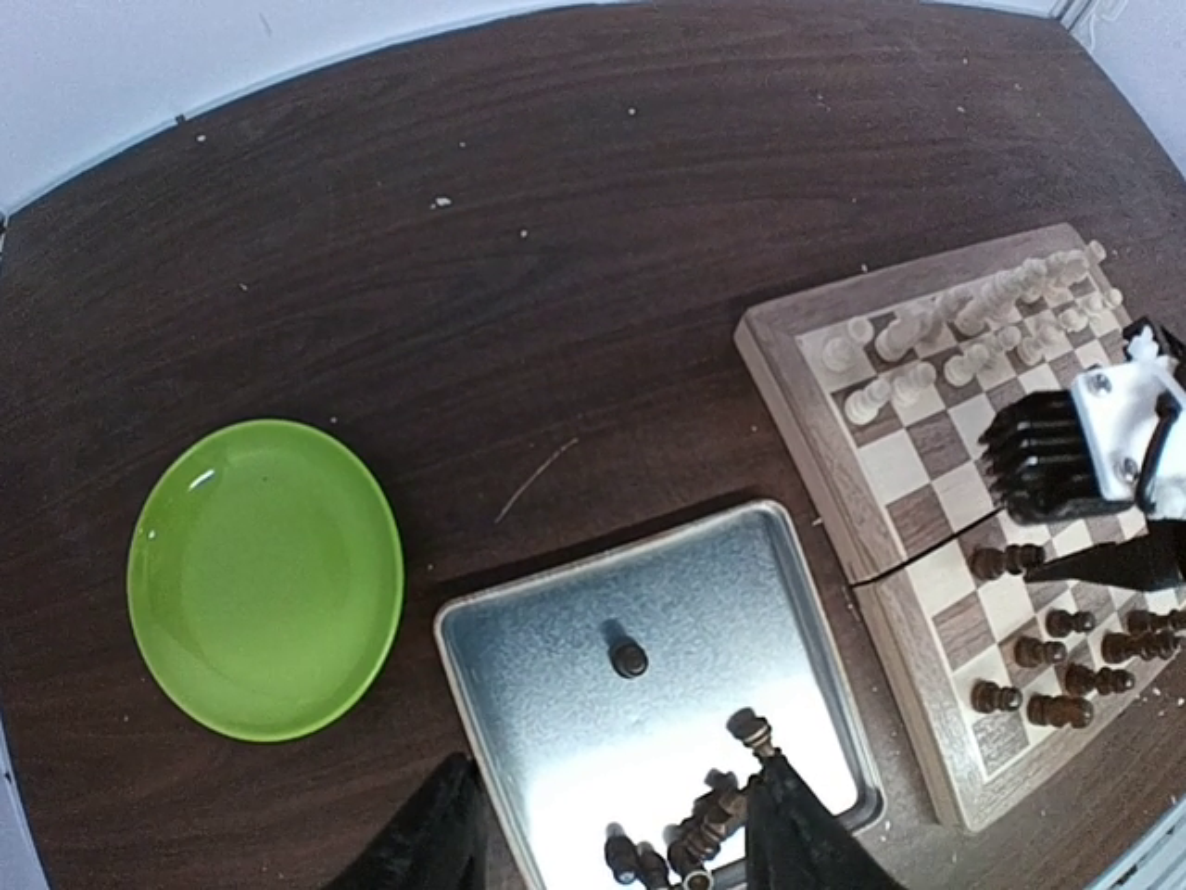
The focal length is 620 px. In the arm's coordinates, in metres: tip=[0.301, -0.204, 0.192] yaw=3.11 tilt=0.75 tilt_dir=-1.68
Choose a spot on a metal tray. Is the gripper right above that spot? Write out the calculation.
Metal tray: at (582, 750)
Where the gripper would land: (586, 709)
Error right in the image ≈ -0.001 m
Error up in the image ≈ -0.019 m
Image right, in the arm's axes = (cos(yaw), sin(yaw)) = (cos(3.11), sin(3.11)) = (-1.000, 0.032)
Image up, in the arm's axes = (-sin(yaw), cos(yaw)) = (-0.032, -1.000)
Move = error right × image right + error up × image up = -0.001 × (-1.000, 0.032) + (-0.019) × (-0.032, -1.000) = (0.002, 0.019) m
New position = tip + move = (0.301, -0.204) + (0.002, 0.019) = (0.303, -0.185) m
Length of the move = √(0.002² + 0.019²) = 0.019 m
Lined up (within 0.02 m)? 0.019 < 0.02, so yes
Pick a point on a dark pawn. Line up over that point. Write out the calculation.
Dark pawn: at (990, 696)
Where the gripper would land: (586, 709)
Error right in the image ≈ 0.185 m
Error up in the image ≈ -0.005 m (as if seen from straight overhead; perspective puts the point's pixel above the landing spot)
Image right, in the arm's axes = (cos(yaw), sin(yaw)) = (cos(3.11), sin(3.11)) = (-1.000, 0.032)
Image up, in the arm's axes = (-sin(yaw), cos(yaw)) = (-0.032, -1.000)
Move = error right × image right + error up × image up = 0.185 × (-1.000, 0.032) + (-0.005) × (-0.032, -1.000) = (-0.185, 0.011) m
New position = tip + move = (0.301, -0.204) + (-0.185, 0.011) = (0.116, -0.193) m
Length of the move = √((-0.185)² + 0.011²) = 0.185 m
Lined up already (within 0.02 m)? 0.185 ≥ 0.02, so no
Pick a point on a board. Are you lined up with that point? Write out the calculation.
Board: at (895, 483)
Where the gripper would land: (586, 709)
Error right in the image ≈ 0.144 m
Error up in the image ≈ 0.100 m
Image right, in the arm's axes = (cos(yaw), sin(yaw)) = (cos(3.11), sin(3.11)) = (-1.000, 0.032)
Image up, in the arm's axes = (-sin(yaw), cos(yaw)) = (-0.032, -1.000)
Move = error right × image right + error up × image up = 0.144 × (-1.000, 0.032) + 0.100 × (-0.032, -1.000) = (-0.147, -0.095) m
New position = tip + move = (0.301, -0.204) + (-0.147, -0.095) = (0.154, -0.299) m
Length of the move = √((-0.147)² + (-0.095)²) = 0.175 m
Lined up (within 0.02 m)? 0.175 ≥ 0.02, so no
